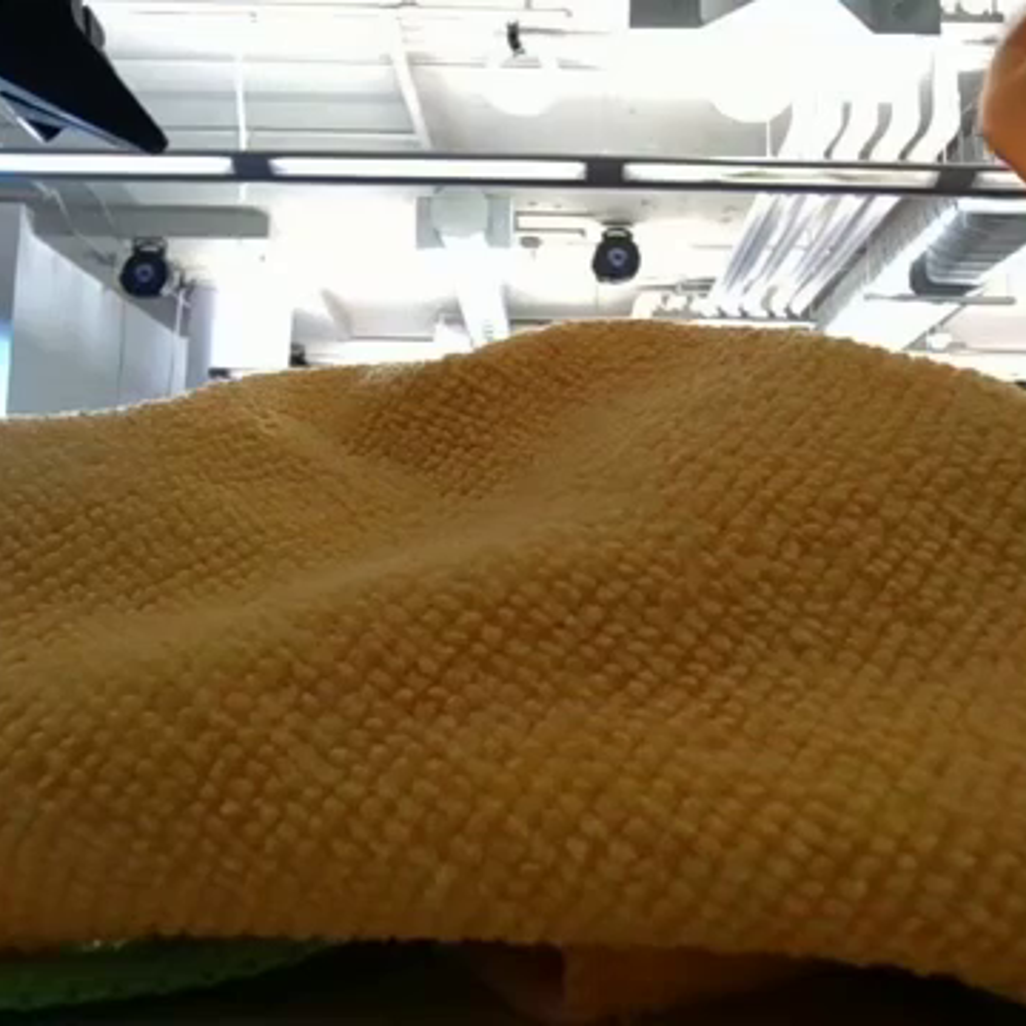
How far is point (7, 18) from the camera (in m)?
0.391
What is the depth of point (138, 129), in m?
0.423
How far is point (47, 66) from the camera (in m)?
0.406
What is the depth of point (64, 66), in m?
0.409
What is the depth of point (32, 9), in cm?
40.0
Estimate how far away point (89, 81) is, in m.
0.412
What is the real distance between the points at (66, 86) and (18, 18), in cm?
3.0
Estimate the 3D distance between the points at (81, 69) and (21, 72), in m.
0.024
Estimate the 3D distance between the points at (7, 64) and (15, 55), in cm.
0.5
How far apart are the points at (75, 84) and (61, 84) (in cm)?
0.6
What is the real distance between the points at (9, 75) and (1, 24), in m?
0.020
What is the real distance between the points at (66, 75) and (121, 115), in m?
0.025
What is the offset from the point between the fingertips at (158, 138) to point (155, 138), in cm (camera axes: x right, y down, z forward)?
0.0, 0.2, -0.4
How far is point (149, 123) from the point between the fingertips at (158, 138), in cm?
0.7
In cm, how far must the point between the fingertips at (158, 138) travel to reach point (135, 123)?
1.1
